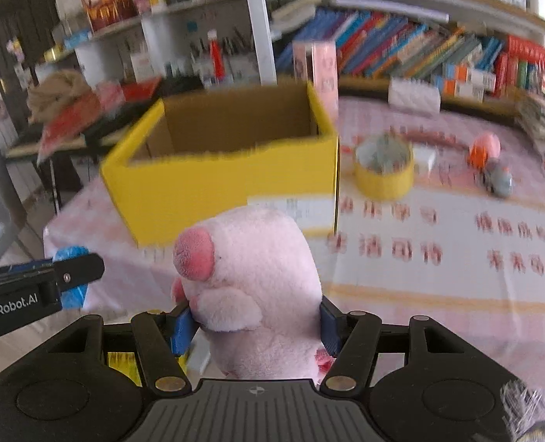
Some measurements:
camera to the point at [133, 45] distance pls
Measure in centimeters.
That's 101.3cm.

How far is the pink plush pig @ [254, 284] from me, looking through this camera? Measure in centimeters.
Its depth is about 10.9cm.

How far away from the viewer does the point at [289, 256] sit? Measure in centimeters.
It's about 11.6cm away.

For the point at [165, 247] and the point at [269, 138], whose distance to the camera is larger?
It's the point at [269, 138].

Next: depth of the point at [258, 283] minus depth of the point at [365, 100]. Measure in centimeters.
About -54.4cm.

